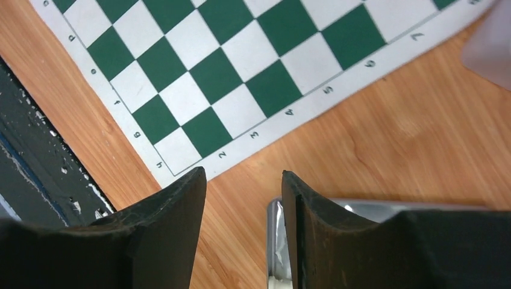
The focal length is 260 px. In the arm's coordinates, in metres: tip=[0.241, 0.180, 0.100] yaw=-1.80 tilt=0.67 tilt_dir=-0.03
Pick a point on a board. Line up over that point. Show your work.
Board: pixel (211, 72)
Spot straight below the gripper: (262, 141)
Error right in the picture ≈ -0.046 m
Error up in the picture ≈ 0.060 m
Picture right, in the arm's axes = (cos(yaw), sin(yaw)) = (cos(-1.80), sin(-1.80)) = (-0.227, -0.974)
Picture up, in the arm's axes = (-sin(yaw), cos(yaw)) = (0.974, -0.227)
Move = error right · picture right + error up · picture up = -0.046 · (-0.227, -0.974) + 0.060 · (0.974, -0.227) = (0.069, 0.031) m
Target = tip + move = (0.241, 0.180) + (0.069, 0.031) = (0.310, 0.211) m
Length of the move = √(0.069² + 0.031²) = 0.076 m
Already lined up (within 0.02 m)? 0.076 ≥ 0.02, so no
